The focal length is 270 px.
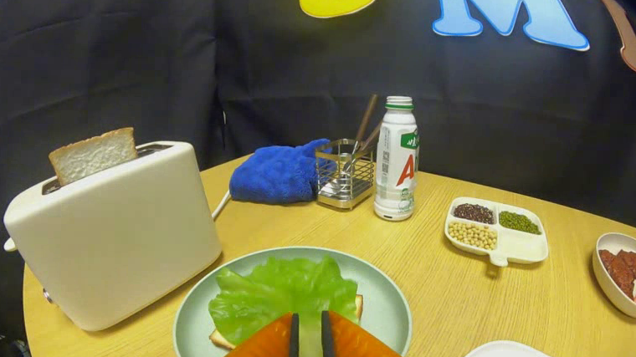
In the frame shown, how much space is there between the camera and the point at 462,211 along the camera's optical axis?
0.383m

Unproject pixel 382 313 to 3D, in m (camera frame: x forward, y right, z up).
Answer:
(0.207, 0.058, -0.133)

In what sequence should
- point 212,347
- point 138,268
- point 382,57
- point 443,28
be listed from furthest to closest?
point 382,57 > point 443,28 > point 138,268 > point 212,347

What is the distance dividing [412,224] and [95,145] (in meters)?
0.440

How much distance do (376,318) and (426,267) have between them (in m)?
0.113

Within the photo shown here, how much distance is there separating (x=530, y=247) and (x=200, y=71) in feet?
3.726

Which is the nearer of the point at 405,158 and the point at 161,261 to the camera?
the point at 161,261

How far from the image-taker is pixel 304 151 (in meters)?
0.524

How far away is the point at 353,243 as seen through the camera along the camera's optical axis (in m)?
0.349

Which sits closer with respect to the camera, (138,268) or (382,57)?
(138,268)

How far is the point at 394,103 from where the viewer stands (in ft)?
1.157

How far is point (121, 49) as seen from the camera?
26.07 inches

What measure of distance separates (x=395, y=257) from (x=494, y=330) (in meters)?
0.159

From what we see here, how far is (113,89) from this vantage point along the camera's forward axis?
69.3 cm

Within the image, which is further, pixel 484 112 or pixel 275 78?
pixel 275 78

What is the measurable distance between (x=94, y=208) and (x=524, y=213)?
1.840 ft

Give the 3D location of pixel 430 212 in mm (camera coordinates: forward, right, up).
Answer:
(418, 184, -60)

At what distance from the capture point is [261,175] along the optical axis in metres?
0.472

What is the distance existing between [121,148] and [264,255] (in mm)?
219

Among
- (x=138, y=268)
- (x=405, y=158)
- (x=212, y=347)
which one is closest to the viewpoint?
(x=212, y=347)

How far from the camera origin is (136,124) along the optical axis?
2.610 ft

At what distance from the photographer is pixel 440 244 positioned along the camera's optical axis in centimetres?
32.7

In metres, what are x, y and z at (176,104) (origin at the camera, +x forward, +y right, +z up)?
(0.891, -0.515, 0.328)
